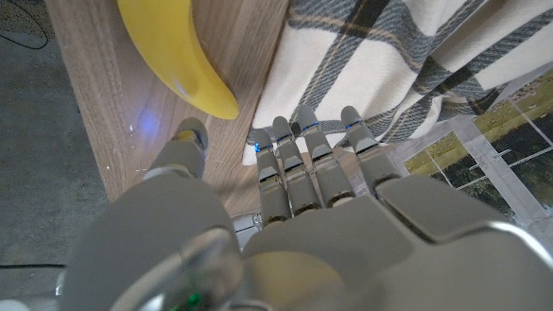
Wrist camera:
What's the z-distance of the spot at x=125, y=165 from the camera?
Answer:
0.264 m
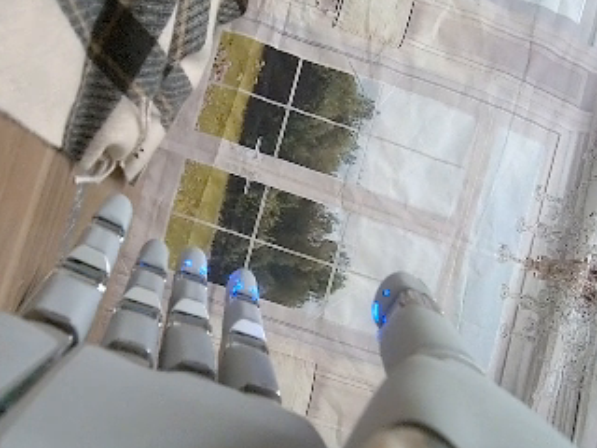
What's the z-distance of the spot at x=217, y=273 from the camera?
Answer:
0.597 m
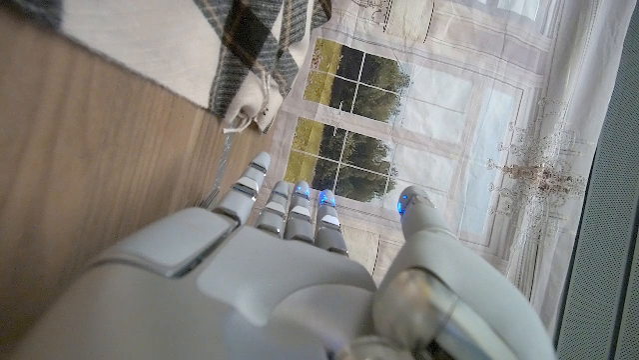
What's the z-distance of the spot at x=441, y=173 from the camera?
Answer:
0.573 m
